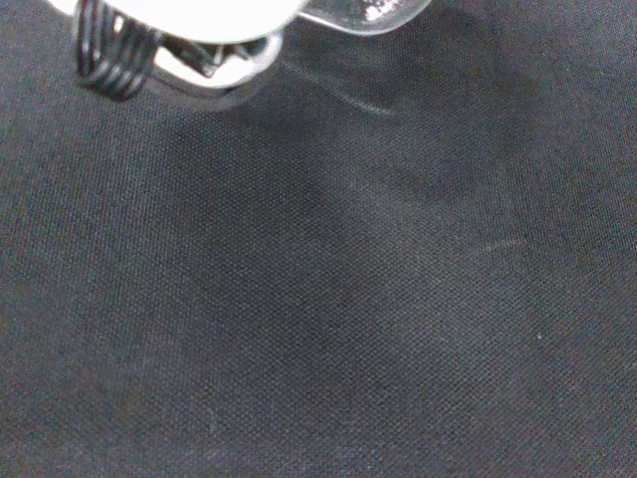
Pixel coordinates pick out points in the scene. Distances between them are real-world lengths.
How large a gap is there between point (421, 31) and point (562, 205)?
0.186 ft

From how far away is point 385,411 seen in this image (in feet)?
0.373

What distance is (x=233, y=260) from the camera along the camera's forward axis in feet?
0.396

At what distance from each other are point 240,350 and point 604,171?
3.84 inches

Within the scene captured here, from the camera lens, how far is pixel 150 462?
0.337 feet

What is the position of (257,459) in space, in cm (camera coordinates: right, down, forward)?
(-1.1, 3.8, 10.6)

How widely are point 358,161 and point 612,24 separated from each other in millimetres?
91

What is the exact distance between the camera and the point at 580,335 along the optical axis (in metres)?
0.128

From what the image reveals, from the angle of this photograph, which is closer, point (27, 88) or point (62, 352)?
point (62, 352)

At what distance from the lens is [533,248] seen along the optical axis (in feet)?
0.443

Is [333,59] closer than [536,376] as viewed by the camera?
No

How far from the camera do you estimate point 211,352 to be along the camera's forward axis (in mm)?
112

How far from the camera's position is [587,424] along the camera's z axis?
0.120 m

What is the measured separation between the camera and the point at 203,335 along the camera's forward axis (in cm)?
11.3

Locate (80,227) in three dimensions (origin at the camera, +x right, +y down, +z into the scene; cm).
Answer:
(-4.6, -0.2, 11.8)

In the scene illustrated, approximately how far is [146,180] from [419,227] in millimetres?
58

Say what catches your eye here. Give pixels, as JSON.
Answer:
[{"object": "small clear weighing funnel", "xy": [372, 13]}]
